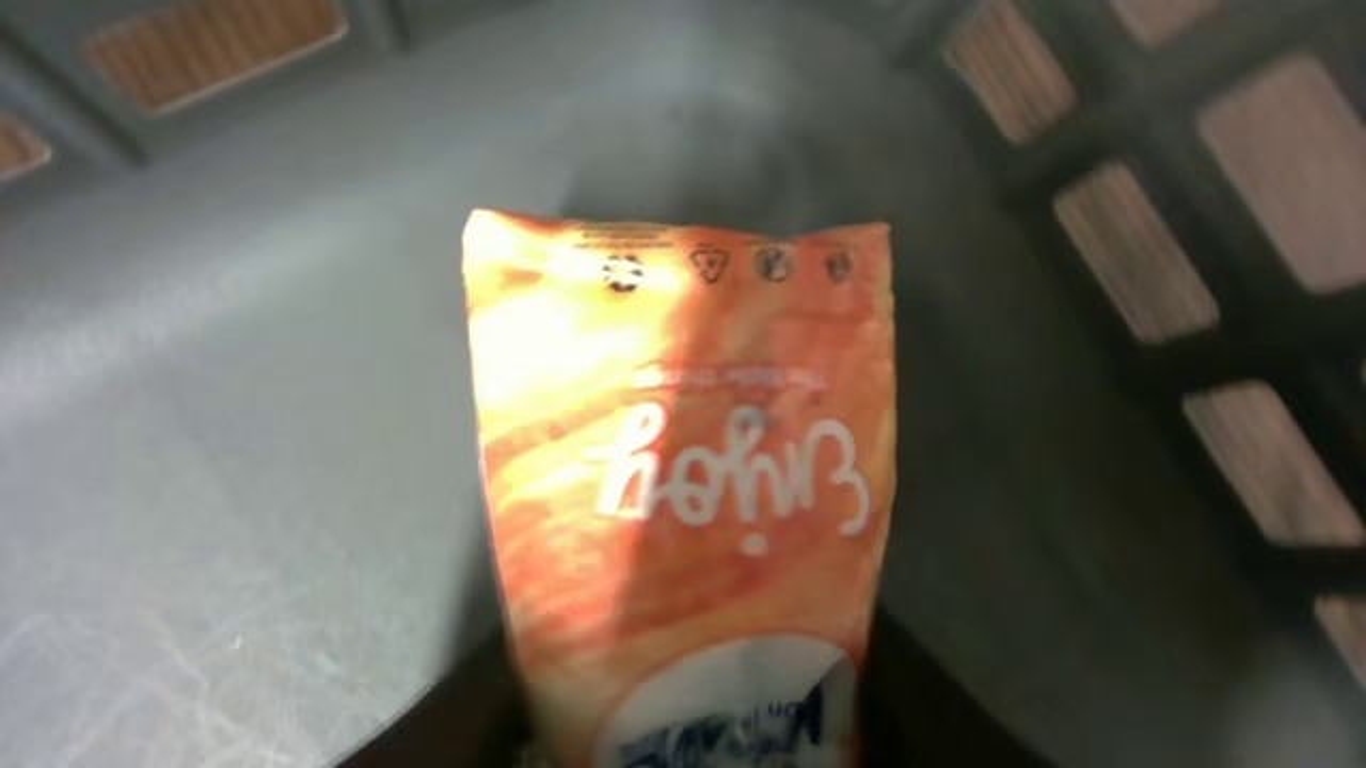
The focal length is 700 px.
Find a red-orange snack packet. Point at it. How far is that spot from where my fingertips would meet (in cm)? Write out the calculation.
Where the fingertips would meet: pixel (681, 630), depth ~ 9.5 cm
Red-orange snack packet: pixel (686, 372), depth ~ 6.8 cm
Ahead = object depth - fingertip depth = 6.8 - 9.5 = -2.7 cm
Right of the fingertips ~ 0.1 cm
Down from the fingertips ~ -3.5 cm
Total distance = sqrt(ahead**2 + right**2 + down**2) = sqrt((-2.7)**2 + 0.1**2 + (-3.5)**2) = 4.4 cm
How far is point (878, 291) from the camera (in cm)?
7.5
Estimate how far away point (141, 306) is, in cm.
9.1
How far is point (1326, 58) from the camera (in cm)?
7.4
